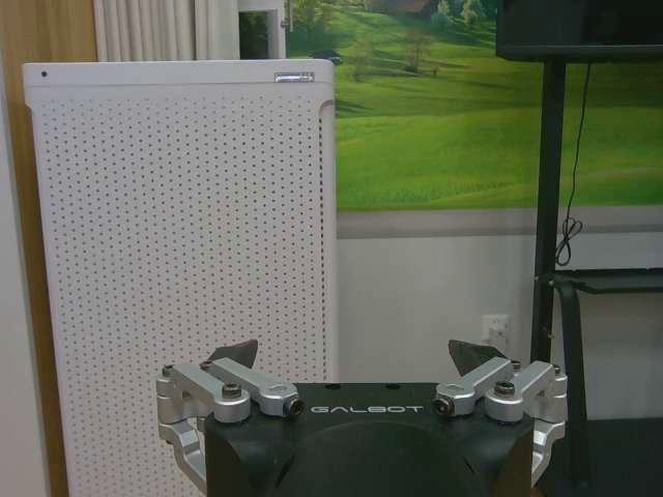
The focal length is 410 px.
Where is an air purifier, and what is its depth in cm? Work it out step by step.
Location: (188, 281)
Edges: (48, 281), (336, 276)
Size in the image = √((336 - 48)² + (281 - 276)²) = 288 px
Real size ≈ 55.2 cm
Distance from the camera = focal length · real size / size in the image = 410 · 55.2 / 288 = 78.6 cm
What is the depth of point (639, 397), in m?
1.371
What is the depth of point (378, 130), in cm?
125.4
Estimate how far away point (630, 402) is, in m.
1.373
